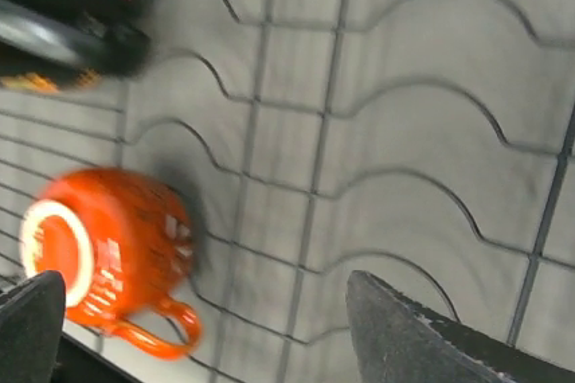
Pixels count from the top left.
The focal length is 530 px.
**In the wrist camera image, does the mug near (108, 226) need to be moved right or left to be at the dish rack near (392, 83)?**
right

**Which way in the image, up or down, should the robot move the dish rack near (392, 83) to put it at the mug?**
down

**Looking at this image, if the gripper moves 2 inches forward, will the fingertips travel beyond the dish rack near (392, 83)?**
nope

